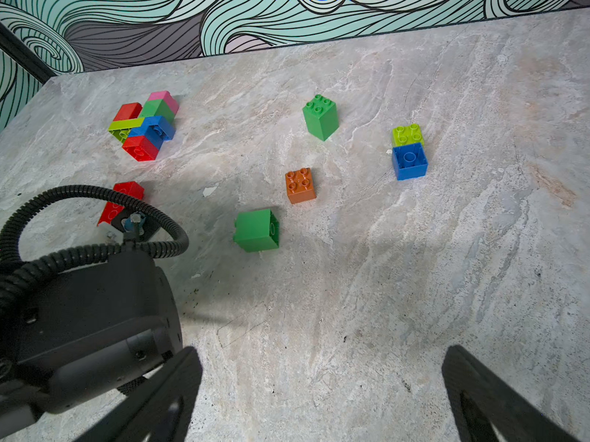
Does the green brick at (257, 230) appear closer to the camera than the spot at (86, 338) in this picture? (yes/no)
no

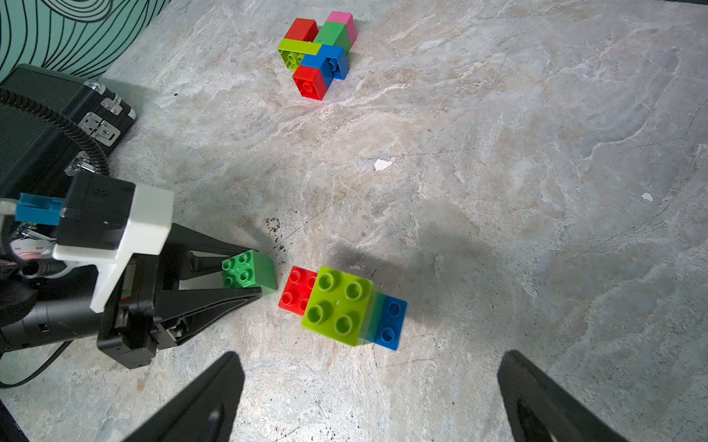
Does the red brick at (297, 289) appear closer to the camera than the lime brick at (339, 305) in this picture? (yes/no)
no

